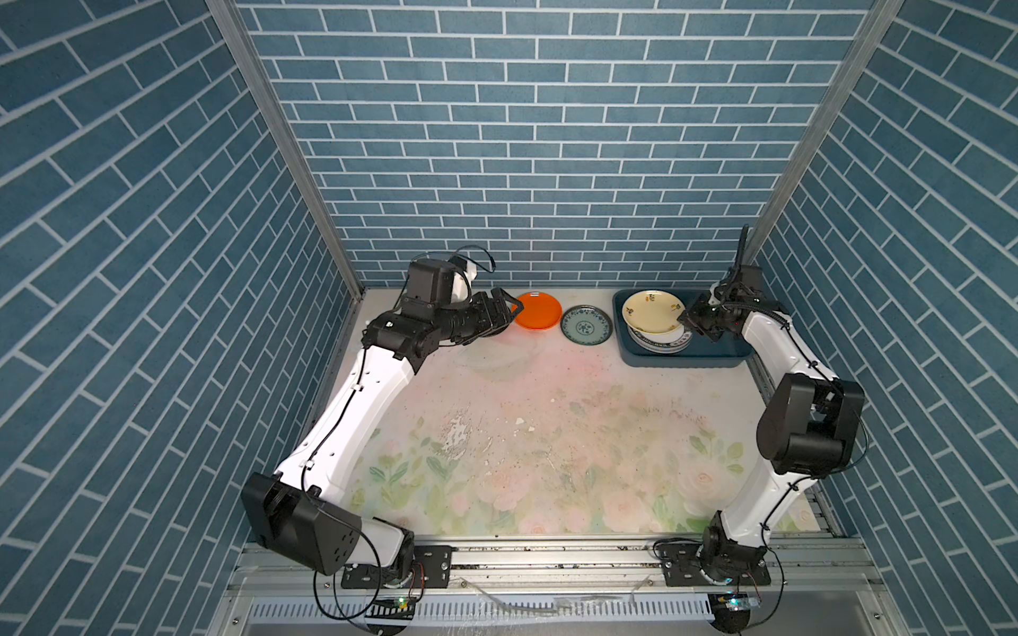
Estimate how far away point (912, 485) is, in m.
0.68
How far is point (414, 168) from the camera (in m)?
0.98
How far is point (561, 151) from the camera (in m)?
0.94
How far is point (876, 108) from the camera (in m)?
0.76
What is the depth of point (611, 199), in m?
1.04
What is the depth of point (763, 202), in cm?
105.4
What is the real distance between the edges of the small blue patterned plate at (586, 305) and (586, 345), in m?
0.14
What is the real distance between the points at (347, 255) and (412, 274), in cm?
74.6
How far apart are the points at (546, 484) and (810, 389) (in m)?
0.55
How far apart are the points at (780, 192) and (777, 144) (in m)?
0.13
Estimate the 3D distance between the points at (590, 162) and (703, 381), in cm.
63.7
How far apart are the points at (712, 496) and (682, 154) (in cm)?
79.4
